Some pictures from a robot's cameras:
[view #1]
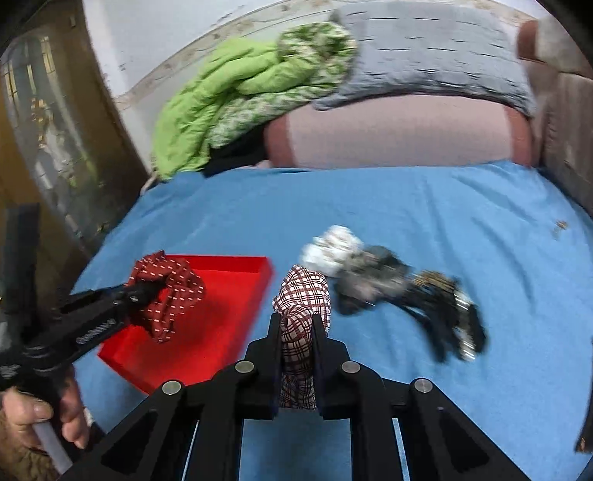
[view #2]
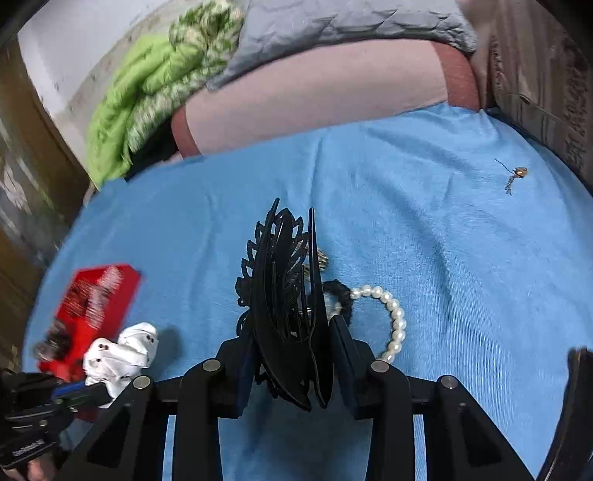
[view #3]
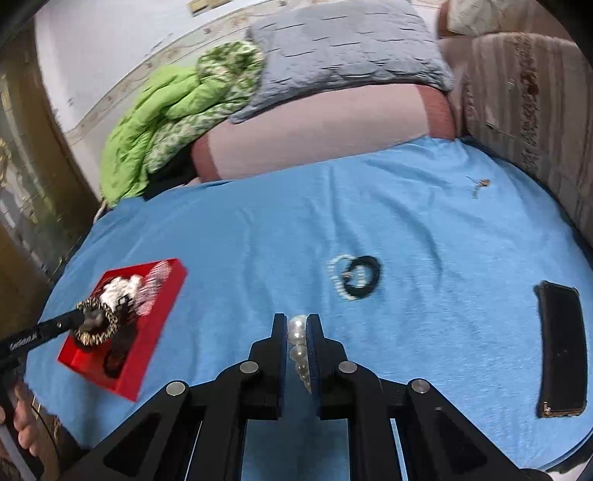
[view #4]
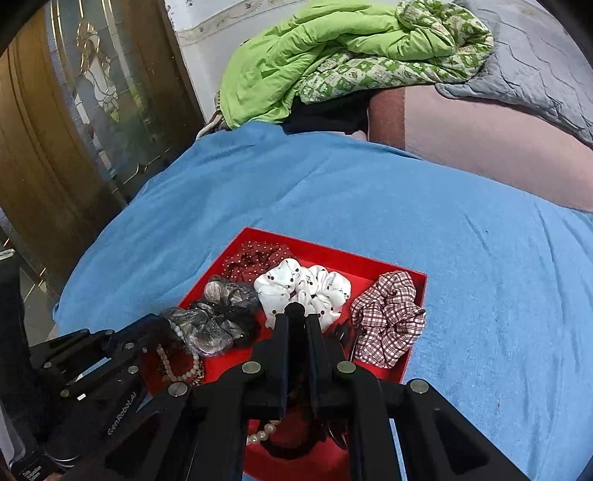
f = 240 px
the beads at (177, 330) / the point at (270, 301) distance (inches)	3.4
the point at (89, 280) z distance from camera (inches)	12.9
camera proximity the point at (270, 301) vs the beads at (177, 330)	beads at (177, 330)
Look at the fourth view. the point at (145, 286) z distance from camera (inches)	11.8
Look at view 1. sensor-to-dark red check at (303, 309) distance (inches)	4.7
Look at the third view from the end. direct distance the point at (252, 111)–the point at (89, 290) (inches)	18.5
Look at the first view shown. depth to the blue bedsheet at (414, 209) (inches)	14.8
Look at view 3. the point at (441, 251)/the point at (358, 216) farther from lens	point at (358, 216)
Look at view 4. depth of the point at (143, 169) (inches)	32.6
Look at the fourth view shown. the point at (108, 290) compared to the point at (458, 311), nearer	point at (458, 311)
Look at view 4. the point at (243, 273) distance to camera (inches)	9.8
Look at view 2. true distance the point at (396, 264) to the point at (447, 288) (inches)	2.1
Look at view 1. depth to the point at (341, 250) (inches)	11.0
